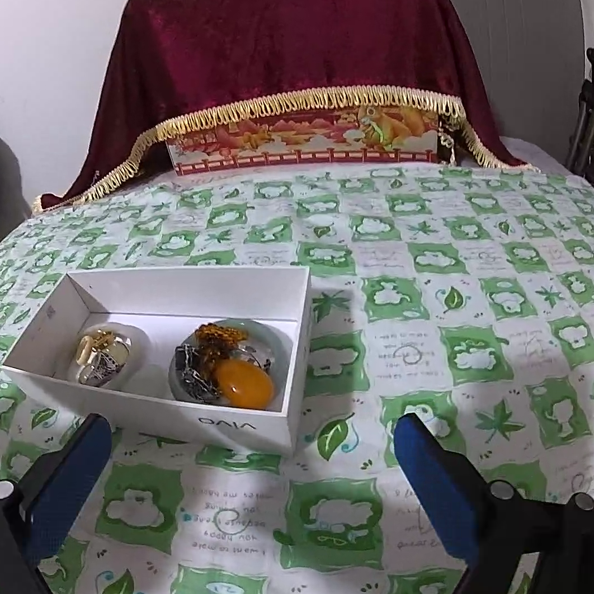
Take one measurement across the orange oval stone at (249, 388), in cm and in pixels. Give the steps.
True span ≈ 3.3 cm
Endpoints: (214, 371), (271, 399)
Span in the image = √((271 - 214)² + (399 - 371)²) = 64 px
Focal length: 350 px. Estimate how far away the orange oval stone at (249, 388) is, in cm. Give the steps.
Depth = focal length × true span / span in the image = 350 × 3.3 / 64 = 18.0 cm
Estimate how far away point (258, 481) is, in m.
0.154
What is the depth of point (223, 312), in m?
0.232
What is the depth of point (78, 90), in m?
0.611
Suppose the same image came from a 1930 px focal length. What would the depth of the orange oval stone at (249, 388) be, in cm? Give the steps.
Depth = focal length × true span / span in the image = 1930 × 3.3 / 64 = 99.5 cm
